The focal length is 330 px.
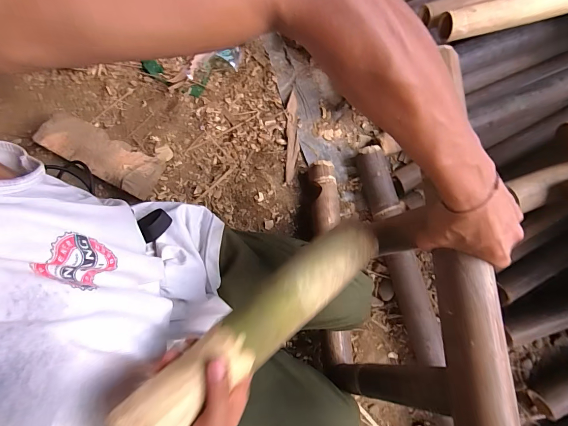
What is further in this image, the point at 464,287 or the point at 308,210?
the point at 308,210

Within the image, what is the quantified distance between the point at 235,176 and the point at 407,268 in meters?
0.46

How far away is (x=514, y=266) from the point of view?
2.333 feet

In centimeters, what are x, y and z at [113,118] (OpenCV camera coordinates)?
(-43.7, -24.1, 83.5)

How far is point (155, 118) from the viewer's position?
0.84 m

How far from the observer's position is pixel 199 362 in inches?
12.75

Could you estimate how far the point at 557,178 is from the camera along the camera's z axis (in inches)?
21.07

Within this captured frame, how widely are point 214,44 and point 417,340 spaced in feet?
2.27

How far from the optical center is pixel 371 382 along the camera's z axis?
519 mm

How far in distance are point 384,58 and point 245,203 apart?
0.61 metres

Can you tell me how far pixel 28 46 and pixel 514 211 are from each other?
1.314 feet

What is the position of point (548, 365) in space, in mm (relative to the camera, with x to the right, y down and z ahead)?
(581, 336, 716)

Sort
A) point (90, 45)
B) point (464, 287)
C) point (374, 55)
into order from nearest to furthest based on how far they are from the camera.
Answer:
point (90, 45), point (374, 55), point (464, 287)

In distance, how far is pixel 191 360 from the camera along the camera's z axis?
0.33 m

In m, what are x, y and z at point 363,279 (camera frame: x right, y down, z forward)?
(0.144, 0.120, 0.590)

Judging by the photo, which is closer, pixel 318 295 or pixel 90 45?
pixel 90 45

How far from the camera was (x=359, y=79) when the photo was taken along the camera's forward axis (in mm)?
230

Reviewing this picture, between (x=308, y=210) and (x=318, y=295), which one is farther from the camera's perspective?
(x=308, y=210)

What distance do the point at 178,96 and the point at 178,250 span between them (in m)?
0.53

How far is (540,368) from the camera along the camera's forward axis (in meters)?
0.72

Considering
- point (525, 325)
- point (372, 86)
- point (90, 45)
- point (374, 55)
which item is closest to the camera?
point (90, 45)

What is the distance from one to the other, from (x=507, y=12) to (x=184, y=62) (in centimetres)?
71.6

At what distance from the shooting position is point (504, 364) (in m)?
0.33
